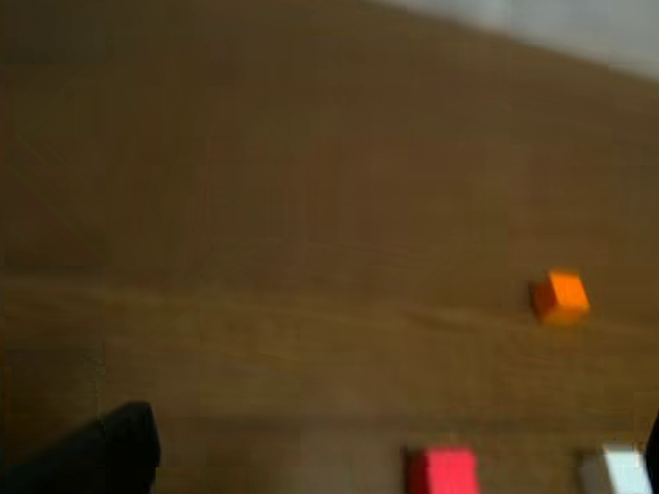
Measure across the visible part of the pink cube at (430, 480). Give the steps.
True size ≈ 3.9 cm
Edges: (403, 480), (478, 480)
Size in the image = 478 − 403 = 75 px
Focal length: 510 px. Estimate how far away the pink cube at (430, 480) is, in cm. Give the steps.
Distance = focal length × true size ÷ size in the image = 510 × 3.9 ÷ 75 = 26.5 cm
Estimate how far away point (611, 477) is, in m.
0.286
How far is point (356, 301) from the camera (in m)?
0.322
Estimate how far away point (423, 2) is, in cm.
57.7
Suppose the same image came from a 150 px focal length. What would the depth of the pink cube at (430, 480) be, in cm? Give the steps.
Distance = focal length × true size ÷ size in the image = 150 × 3.9 ÷ 75 = 7.8 cm
